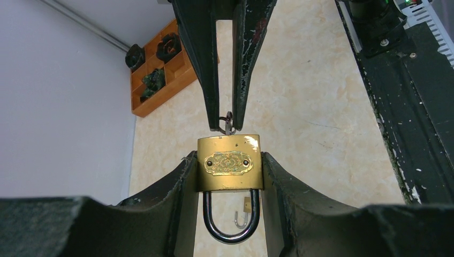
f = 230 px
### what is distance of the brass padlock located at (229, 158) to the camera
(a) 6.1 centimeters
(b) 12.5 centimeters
b

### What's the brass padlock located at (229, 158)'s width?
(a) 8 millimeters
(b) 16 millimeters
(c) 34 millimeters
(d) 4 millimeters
c

